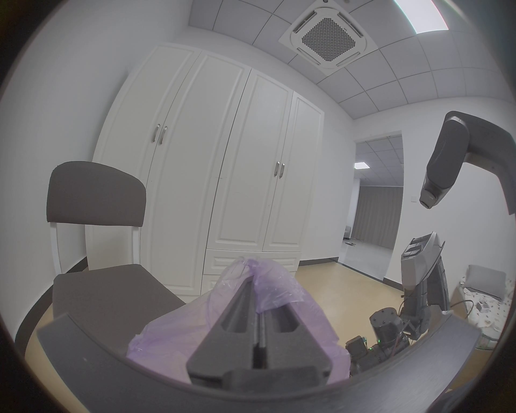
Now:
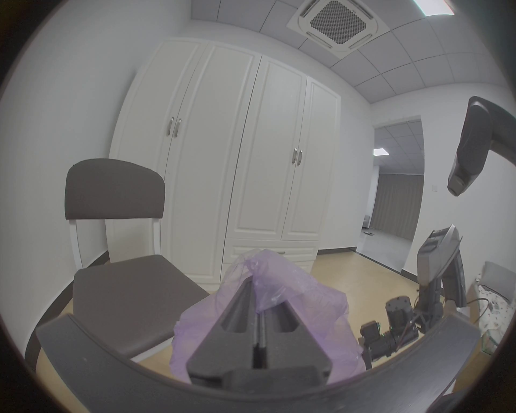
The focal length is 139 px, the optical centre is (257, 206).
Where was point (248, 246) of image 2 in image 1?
[229, 257]
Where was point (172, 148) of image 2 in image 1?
[156, 155]
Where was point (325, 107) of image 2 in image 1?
[309, 122]
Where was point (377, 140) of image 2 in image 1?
[358, 154]
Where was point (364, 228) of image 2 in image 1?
[345, 239]
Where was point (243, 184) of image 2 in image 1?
[225, 195]
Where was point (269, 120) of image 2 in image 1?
[253, 133]
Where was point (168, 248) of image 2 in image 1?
[147, 257]
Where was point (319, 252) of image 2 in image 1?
[301, 263]
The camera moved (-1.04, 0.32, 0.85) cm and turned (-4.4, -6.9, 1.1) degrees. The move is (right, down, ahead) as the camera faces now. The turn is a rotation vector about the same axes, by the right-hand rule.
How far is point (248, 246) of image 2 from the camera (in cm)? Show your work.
Match in image 1: (229, 257)
Lens distortion: small
With the camera's turn undone = (229, 257) rotated by (4.4, 6.9, -1.1) degrees = (247, 245)
Disparity in x = 247 - 248 = -1 px, too small to triangulate
Estimated depth ≈ 90.9 cm
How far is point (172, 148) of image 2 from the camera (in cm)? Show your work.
Match in image 1: (156, 155)
Lens distortion: too large to triangulate
Estimated depth ≈ 66.3 cm
